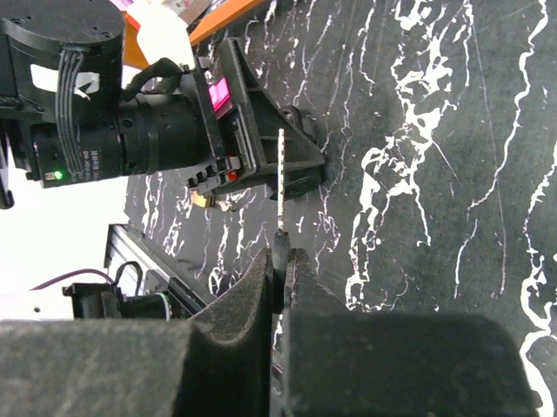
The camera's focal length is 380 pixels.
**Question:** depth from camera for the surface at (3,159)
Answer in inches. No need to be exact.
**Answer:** Roughly 9 in

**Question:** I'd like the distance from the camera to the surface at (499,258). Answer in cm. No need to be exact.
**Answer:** Roughly 22 cm

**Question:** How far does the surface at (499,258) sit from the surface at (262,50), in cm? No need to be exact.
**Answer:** Roughly 33 cm

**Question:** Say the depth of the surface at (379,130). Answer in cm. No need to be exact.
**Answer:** Roughly 30 cm

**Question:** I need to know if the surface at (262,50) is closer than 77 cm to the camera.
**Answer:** Yes

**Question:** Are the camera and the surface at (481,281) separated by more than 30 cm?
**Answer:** No

